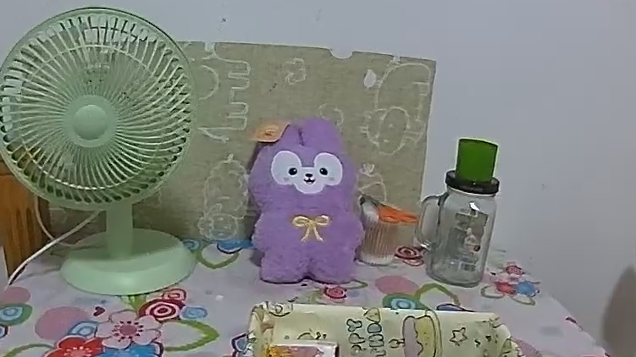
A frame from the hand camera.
Suppose someone mistakenly exchanged the positions of the green desk fan at (96, 157) and the purple plush toy at (307, 212). Would the purple plush toy at (307, 212) end up on the left or right of the green desk fan at (96, 157) from this camera's view?
Left.
With y measured upward from the image's bottom edge, is the y of the purple plush toy at (307, 212) less than the y of the green desk fan at (96, 157)?
Yes.
Printed on a clear overhead transparency and flipped over, which side of the green desk fan at (96, 157) would the purple plush toy at (307, 212) show up on, right or left?
Left.
If you convert top-origin pixel y to y-up coordinates using y' = height - y, which has the larger y', the purple plush toy at (307, 212) or the green desk fan at (96, 157)?
The green desk fan.
